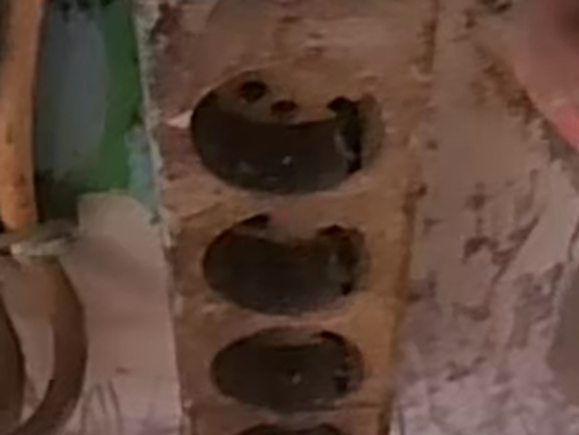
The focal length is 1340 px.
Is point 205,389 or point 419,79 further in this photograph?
point 205,389

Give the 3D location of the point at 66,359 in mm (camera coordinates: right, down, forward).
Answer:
(-57, 36, 346)

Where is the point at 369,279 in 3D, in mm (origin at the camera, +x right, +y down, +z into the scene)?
(18, 14, 303)

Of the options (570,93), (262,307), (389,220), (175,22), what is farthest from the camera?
(262,307)

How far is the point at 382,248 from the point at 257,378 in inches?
2.69

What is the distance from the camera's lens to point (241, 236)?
31.2 cm

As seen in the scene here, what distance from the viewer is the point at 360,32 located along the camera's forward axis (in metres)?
0.240

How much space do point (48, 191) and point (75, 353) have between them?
0.152 ft

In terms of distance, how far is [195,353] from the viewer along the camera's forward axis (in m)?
0.325

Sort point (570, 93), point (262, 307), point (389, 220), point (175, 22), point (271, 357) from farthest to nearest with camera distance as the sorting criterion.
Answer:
point (271, 357) → point (262, 307) → point (389, 220) → point (175, 22) → point (570, 93)

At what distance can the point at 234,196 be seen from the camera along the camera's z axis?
0.277m

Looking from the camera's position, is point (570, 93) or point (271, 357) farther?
point (271, 357)

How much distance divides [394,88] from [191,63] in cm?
3.8

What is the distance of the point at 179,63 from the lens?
244mm

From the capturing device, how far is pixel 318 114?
28.4 cm

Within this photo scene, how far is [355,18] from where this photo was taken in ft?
0.779

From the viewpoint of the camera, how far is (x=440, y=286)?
38.4cm

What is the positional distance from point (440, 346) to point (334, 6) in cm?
19.7

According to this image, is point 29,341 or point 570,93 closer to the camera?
point 570,93

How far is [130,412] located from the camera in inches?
16.54

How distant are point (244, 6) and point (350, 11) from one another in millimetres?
19

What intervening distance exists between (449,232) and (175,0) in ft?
0.499

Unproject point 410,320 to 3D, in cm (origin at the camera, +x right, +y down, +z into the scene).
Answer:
(3.6, 3.1, 40.0)
